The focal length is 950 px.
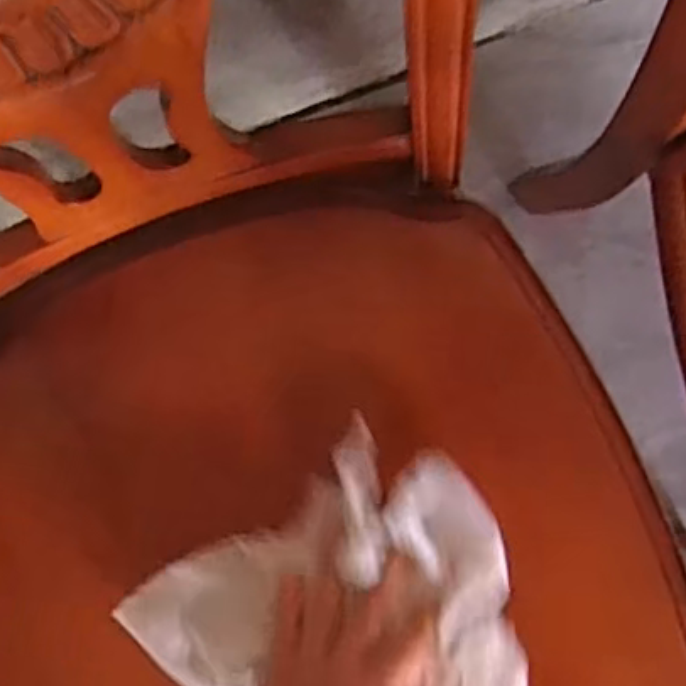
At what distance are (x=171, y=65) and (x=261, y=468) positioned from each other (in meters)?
0.26

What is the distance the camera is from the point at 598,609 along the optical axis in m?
0.57

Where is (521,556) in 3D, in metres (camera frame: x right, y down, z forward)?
(0.103, 0.125, 0.571)

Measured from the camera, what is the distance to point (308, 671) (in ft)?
1.67

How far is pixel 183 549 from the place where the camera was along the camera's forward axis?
0.58 metres

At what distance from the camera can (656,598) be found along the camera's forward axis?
55.9cm

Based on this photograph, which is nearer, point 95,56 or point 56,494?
point 95,56

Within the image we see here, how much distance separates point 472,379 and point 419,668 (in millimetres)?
165

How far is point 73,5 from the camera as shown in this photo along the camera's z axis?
35.7cm

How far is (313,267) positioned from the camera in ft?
1.88

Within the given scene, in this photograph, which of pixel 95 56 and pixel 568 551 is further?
pixel 568 551

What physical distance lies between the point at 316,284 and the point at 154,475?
0.16 metres

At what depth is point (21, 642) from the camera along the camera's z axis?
0.57 metres

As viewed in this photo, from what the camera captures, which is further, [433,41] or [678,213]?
[678,213]

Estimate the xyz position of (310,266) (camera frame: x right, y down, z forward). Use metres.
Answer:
(-0.020, -0.046, 0.573)

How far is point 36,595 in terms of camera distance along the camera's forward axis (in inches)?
22.61

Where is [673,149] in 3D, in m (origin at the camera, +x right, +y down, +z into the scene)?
(0.192, -0.113, 0.576)

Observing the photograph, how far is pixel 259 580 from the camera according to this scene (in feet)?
1.85

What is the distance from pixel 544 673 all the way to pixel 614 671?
0.04 m

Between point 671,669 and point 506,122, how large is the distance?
0.58 metres

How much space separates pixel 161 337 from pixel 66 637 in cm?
19.2
